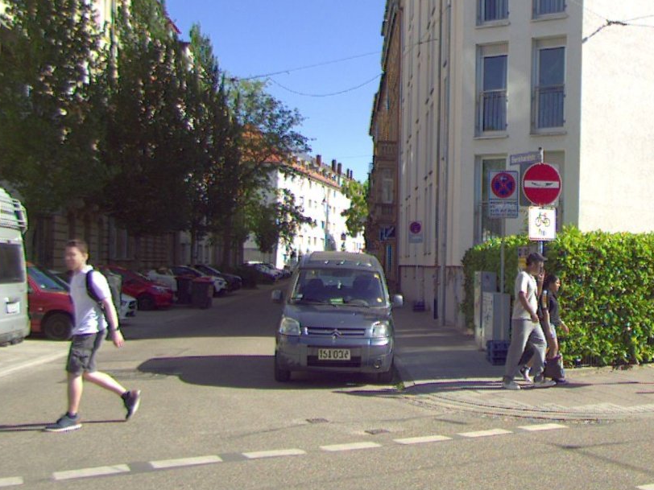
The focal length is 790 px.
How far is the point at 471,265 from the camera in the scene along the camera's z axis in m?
17.8

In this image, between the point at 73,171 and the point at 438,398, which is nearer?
the point at 438,398

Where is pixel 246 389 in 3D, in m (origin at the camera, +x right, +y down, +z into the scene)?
(-0.93, 1.71, 10.01)

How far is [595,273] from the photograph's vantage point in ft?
36.7

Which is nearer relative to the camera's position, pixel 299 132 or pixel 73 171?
pixel 73 171

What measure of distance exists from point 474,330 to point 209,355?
491 centimetres

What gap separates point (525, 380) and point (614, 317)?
2.12 metres

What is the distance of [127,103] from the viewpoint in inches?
1192

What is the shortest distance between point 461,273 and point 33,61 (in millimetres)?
11314

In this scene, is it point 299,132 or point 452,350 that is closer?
point 452,350

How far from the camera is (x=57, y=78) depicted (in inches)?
799

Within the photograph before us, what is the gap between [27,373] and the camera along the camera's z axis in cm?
1229

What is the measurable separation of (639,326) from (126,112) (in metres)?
22.7

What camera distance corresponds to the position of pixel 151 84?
31316 millimetres

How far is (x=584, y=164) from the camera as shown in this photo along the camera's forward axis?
1826 centimetres

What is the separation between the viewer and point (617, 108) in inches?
734

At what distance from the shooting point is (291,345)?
417 inches

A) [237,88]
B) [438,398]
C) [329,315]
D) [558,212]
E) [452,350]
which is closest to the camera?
[438,398]

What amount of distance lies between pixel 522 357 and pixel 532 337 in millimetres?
410

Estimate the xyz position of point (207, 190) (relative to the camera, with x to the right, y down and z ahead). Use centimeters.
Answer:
(-569, -257, 4108)

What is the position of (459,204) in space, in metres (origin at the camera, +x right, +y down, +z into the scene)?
(3.38, -0.98, 19.91)

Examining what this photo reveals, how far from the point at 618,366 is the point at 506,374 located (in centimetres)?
194

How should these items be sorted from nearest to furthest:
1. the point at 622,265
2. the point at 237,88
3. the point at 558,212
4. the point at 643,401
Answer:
the point at 643,401, the point at 622,265, the point at 558,212, the point at 237,88
